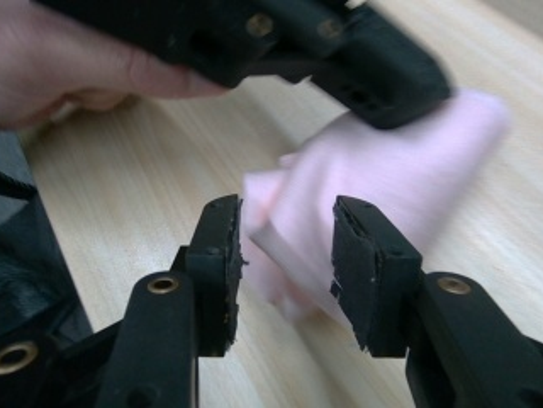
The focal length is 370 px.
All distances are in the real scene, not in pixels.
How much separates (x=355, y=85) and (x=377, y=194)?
0.110 ft

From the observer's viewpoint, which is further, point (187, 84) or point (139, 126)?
point (139, 126)

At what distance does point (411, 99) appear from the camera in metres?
0.11

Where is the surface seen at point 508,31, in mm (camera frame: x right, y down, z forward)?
(101, -73, 160)

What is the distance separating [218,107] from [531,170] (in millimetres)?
128

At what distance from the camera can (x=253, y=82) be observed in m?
0.17

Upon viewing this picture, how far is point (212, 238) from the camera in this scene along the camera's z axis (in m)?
0.07

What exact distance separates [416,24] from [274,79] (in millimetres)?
69

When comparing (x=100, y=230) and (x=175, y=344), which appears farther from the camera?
(x=100, y=230)

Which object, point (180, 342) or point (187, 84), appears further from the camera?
point (187, 84)

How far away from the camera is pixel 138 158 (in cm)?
16.7

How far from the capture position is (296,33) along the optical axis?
89mm

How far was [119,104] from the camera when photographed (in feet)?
0.60

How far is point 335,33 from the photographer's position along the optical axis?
9.3 centimetres

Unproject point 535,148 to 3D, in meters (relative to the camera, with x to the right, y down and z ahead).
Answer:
(0.097, -0.020, 0.139)

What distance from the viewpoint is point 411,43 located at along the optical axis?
110mm

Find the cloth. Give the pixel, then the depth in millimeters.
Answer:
(372,182), 97 millimeters

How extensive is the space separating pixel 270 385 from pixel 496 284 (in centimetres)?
8.2
